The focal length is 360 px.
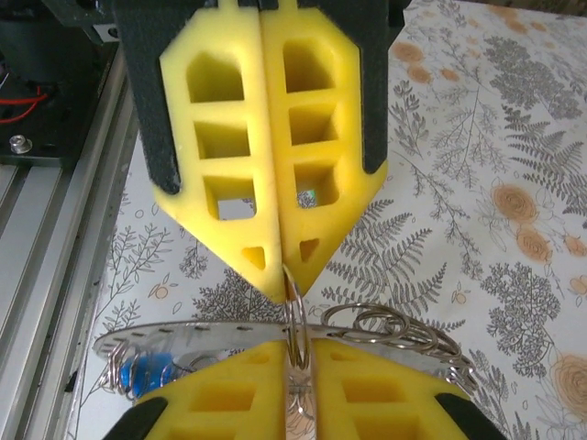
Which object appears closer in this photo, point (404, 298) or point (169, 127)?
point (169, 127)

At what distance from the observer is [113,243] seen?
0.780 feet

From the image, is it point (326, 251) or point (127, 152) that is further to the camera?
point (127, 152)

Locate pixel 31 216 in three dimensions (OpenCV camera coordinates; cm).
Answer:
(-17.9, -0.2, 24.0)

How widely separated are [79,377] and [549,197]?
0.38 metres

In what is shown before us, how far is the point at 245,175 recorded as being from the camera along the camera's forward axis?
7.6cm

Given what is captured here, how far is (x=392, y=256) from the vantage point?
0.26 metres

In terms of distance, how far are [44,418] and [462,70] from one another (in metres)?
0.48

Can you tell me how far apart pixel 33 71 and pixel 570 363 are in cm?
43.7

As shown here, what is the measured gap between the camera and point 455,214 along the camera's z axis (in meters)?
0.29

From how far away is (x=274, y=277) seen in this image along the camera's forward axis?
82mm

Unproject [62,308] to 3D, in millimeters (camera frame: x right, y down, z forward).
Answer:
(-142, 54, 216)

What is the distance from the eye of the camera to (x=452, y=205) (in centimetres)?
29.8

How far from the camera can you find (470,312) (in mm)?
248

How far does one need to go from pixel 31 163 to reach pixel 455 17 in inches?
20.39

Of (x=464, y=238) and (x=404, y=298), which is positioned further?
(x=464, y=238)

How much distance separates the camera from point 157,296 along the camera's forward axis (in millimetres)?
223

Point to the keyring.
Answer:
(294, 334)
